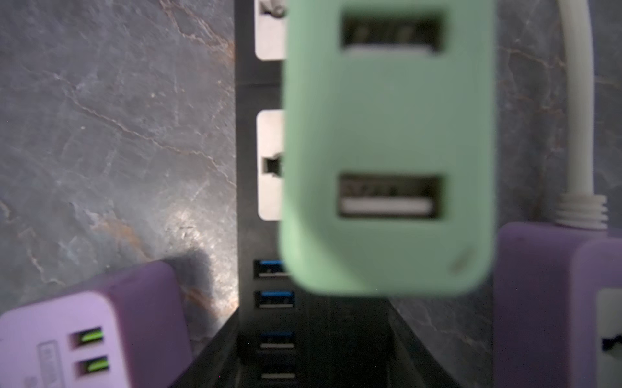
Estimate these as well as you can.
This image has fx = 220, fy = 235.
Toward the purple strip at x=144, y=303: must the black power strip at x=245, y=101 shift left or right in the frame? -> left
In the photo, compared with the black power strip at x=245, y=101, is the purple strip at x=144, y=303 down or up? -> down
